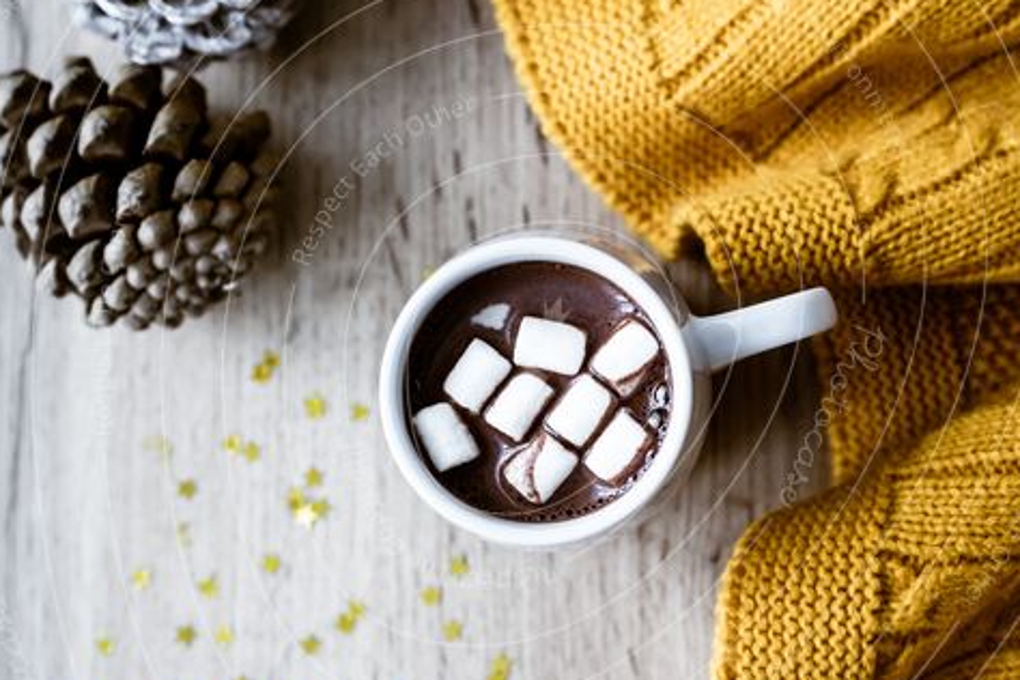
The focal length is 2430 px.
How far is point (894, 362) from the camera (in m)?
0.72
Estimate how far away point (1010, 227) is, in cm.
69.3
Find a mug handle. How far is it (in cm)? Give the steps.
Position in the image: (758, 328)
Endpoints: (687, 349), (833, 304)
Apparent span = √((833 − 687)² + (349 − 304)²) = 153 px
Real span ≈ 4.2 cm
Distance = focal length × real span ÷ apparent span = 2430 × 4.2 ÷ 153 = 66.7 cm
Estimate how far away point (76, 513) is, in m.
0.76
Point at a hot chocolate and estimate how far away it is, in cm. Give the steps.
Position in the image: (536, 390)
Endpoints: (407, 375), (670, 407)
Apparent span = √((670 − 407)² + (407 − 375)²) = 265 px
Real span ≈ 7.4 cm
Distance = focal length × real span ÷ apparent span = 2430 × 7.4 ÷ 265 = 67.9 cm
